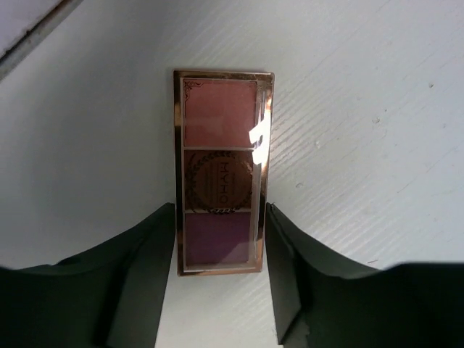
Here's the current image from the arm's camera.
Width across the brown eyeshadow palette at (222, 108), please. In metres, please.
0.045 m
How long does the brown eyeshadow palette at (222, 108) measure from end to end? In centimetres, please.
10.4 cm
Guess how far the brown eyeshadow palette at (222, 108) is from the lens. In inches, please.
5.2 in
